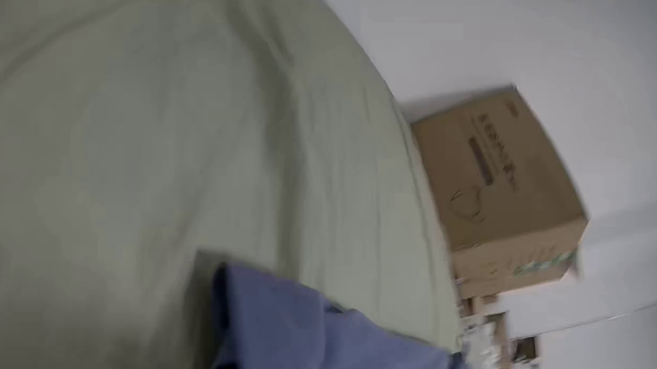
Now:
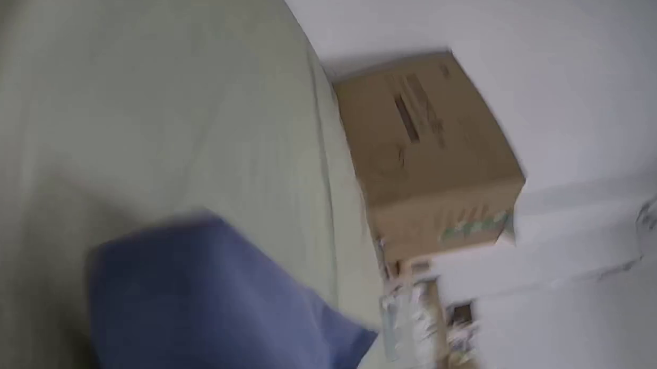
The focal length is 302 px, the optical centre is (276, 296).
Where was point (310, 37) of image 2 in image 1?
[391, 82]
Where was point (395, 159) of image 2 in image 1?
[472, 202]
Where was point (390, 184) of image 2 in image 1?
[469, 228]
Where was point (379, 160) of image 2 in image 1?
[457, 203]
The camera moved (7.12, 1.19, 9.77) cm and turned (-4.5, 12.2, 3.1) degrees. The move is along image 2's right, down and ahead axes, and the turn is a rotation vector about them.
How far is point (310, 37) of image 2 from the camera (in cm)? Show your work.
Match in image 1: (391, 82)
Lens distortion: too large to triangulate
Estimated depth ~ 76.1 cm
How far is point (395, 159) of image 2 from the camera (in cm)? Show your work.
Match in image 1: (472, 202)
Lens distortion: too large to triangulate
Estimated depth ~ 79.3 cm
